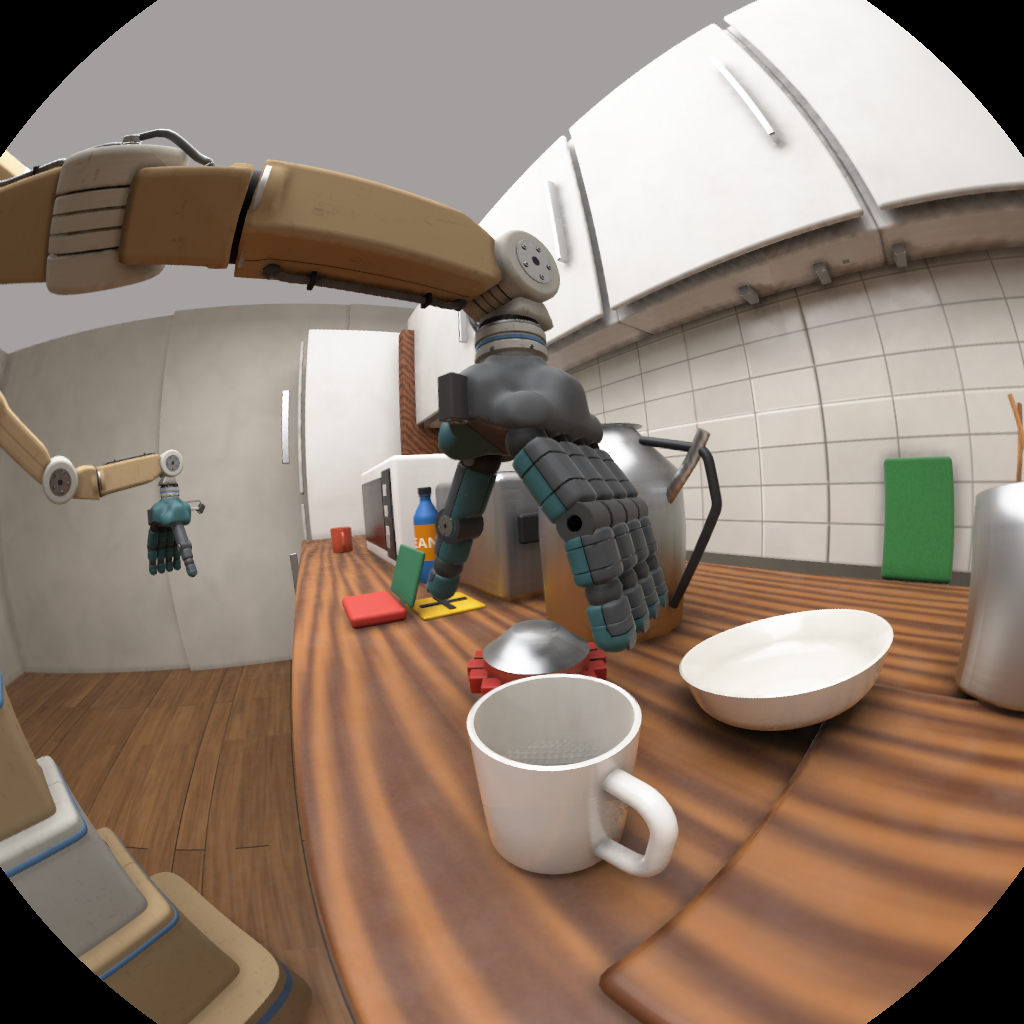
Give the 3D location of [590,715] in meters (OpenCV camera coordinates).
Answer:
(0.044, 0.113, 0.184)

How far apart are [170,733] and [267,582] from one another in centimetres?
128.5

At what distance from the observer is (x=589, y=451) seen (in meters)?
0.267

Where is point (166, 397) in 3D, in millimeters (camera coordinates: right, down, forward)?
(-2447, -811, 1768)

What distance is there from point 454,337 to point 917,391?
1.631 metres

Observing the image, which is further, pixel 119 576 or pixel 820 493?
pixel 119 576

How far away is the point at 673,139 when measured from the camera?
0.493 meters

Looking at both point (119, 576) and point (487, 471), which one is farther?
point (119, 576)

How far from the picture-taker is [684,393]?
0.840m

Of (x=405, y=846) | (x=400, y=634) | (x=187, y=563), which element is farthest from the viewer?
(x=187, y=563)

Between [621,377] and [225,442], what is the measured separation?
2.534 meters

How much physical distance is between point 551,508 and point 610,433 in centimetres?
26.4

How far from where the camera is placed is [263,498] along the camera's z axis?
221.5 cm

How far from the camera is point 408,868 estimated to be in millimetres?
127

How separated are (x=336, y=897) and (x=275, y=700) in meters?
2.255

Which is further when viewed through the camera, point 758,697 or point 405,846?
point 758,697

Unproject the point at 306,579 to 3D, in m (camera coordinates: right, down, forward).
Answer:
(-0.540, 0.177, 0.875)

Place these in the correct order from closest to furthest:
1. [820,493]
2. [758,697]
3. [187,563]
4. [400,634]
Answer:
[758,697], [400,634], [820,493], [187,563]

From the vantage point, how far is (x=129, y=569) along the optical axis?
1670 mm

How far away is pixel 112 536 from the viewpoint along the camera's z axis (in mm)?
1591

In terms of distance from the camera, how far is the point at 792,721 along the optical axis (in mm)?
156

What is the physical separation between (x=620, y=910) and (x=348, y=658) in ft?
1.314

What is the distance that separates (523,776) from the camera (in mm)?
118
